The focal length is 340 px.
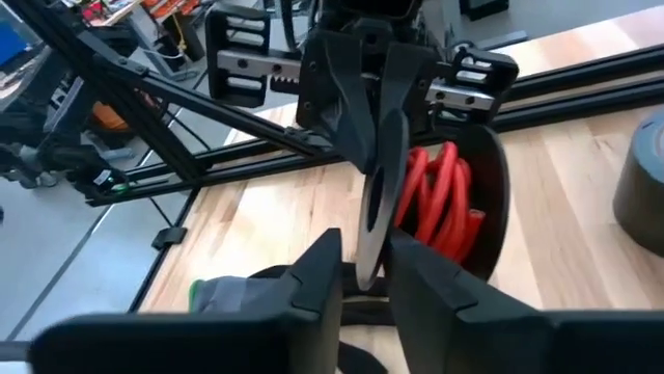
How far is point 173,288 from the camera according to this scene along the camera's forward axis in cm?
42.8

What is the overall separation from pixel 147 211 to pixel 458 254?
2.318m

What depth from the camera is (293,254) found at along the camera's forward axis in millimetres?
392

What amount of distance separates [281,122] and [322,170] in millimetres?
149

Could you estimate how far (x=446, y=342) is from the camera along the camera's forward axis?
0.213ft

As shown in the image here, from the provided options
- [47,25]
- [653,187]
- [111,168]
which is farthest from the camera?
[111,168]

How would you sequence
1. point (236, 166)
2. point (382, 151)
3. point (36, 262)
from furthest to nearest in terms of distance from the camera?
point (36, 262)
point (236, 166)
point (382, 151)

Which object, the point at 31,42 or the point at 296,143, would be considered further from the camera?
the point at 31,42

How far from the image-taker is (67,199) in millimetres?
2635

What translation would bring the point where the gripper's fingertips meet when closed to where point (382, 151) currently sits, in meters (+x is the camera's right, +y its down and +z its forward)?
(0.010, -0.031, 0.021)

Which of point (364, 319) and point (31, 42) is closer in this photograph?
point (364, 319)

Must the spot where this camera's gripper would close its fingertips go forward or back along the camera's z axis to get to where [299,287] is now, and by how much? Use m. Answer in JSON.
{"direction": "back", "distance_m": 0.044}

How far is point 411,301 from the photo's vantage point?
82 millimetres

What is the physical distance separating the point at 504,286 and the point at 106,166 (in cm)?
69.2

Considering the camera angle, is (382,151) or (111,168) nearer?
(382,151)

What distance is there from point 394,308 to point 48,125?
70.1cm

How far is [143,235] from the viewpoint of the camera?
193.3 centimetres

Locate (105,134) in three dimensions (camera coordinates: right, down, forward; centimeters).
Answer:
(-189.1, -41.6, 279.1)

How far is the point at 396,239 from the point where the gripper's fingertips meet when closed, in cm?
1.6

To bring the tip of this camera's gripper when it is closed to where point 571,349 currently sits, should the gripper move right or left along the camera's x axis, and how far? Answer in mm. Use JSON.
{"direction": "right", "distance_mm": 16}

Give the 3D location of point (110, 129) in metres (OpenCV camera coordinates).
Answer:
(-1.824, -0.453, 2.756)

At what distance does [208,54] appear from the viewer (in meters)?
0.188

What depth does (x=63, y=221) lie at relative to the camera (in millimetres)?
2417

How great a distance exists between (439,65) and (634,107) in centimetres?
29.2

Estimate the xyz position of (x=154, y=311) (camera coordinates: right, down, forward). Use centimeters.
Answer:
(-22.0, 15.8, 41.4)

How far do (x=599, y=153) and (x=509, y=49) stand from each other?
241 mm

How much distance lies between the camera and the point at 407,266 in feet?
0.272
